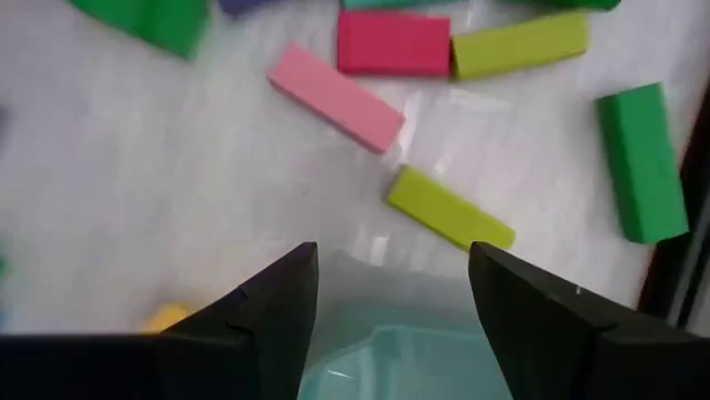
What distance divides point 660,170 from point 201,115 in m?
0.267

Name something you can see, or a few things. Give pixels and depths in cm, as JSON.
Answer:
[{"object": "pink block", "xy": [337, 98], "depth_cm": 19.5}, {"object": "lime block", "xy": [449, 208], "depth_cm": 20.2}]

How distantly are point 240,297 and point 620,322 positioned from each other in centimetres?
6.8

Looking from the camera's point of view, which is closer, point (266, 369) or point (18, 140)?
point (266, 369)

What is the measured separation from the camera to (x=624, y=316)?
6.3 centimetres

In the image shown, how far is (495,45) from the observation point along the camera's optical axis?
0.198 meters

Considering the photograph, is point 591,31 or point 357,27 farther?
point 591,31

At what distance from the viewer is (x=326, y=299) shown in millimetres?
218

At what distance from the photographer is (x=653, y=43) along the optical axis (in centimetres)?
22.0

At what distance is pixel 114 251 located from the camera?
20.8cm

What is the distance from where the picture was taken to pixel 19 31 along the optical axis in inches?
7.73

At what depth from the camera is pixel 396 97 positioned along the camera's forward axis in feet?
0.697

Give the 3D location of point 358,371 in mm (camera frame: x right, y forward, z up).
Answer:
(4, 220, -104)

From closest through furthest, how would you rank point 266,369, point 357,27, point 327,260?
point 266,369, point 357,27, point 327,260

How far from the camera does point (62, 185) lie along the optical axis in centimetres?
20.3

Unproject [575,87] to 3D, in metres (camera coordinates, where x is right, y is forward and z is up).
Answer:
(0.136, 0.219, 0.069)

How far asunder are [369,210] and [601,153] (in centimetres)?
14.9

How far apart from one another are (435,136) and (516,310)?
0.151 m
